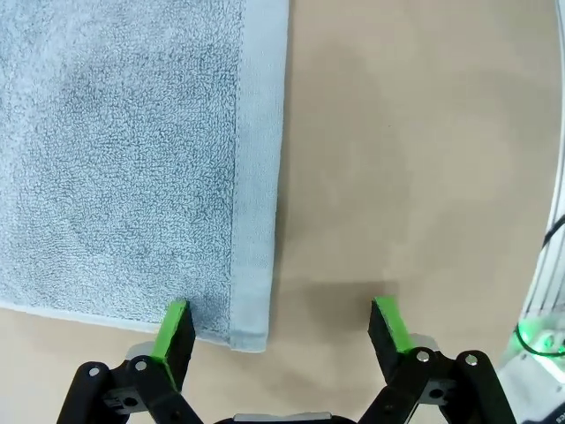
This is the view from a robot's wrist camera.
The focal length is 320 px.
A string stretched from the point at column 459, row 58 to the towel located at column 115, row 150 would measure 15.5 cm.
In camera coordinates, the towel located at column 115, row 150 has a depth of 12.3 cm.
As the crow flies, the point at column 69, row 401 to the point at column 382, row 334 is 12.7 cm.
